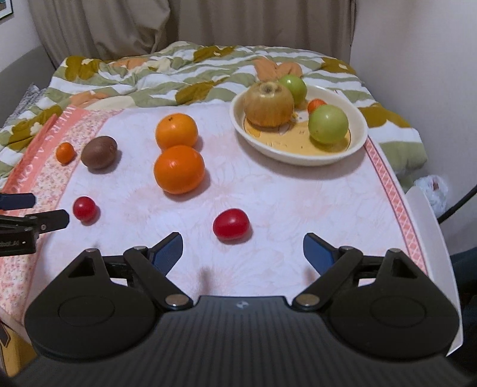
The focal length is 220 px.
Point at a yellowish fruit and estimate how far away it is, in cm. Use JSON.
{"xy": [268, 103], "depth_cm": 27.8}
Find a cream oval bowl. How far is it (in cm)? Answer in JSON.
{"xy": [361, 134], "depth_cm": 27.1}
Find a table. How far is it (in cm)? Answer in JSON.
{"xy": [283, 202], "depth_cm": 24.1}
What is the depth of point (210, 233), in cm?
21.9
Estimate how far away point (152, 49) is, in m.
1.160
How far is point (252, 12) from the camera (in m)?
1.063
